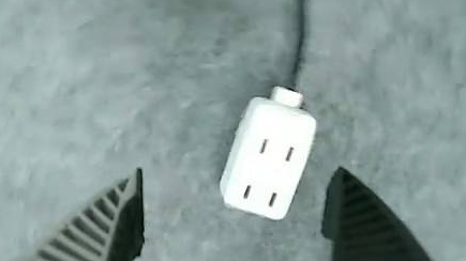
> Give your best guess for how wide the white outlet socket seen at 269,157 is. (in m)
about 0.031 metres
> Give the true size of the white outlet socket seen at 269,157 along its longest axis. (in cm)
about 5.3 centimetres
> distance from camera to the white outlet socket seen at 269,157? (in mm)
about 194 millimetres
